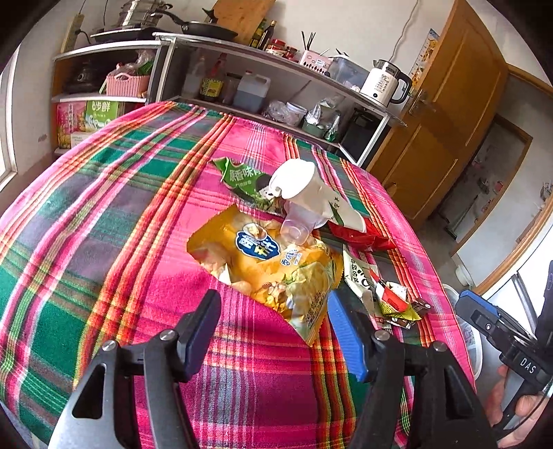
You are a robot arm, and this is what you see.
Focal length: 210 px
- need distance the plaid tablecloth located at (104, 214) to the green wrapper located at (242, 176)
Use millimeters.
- ~135mm.
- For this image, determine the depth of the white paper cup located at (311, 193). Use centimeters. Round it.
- ~17cm.
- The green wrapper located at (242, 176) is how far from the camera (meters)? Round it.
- ~0.20m.
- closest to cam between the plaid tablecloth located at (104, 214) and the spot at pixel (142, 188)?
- The plaid tablecloth located at (104, 214).
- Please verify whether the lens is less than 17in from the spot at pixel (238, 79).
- No.
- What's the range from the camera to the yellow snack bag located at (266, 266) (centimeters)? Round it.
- ~15cm.
